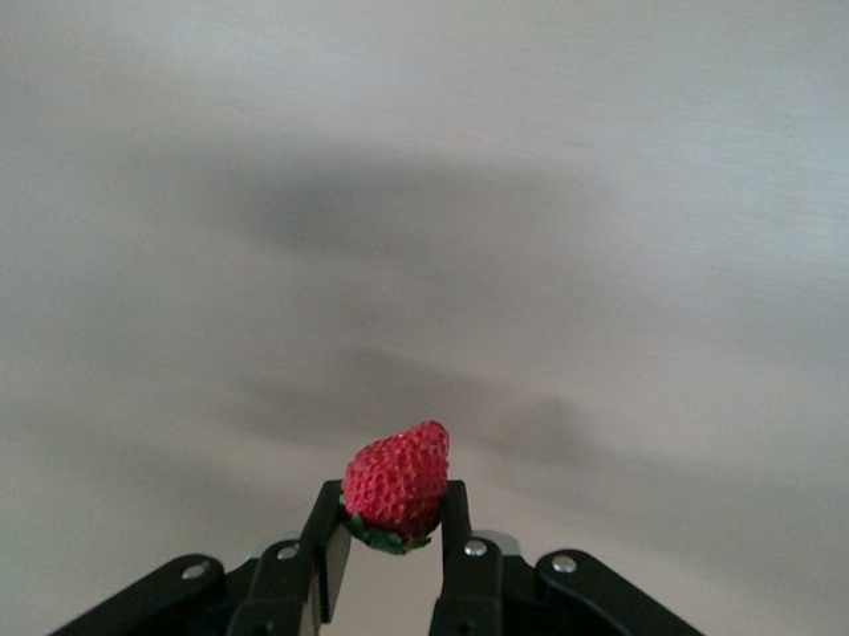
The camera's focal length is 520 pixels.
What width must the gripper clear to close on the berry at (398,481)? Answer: 3 centimeters
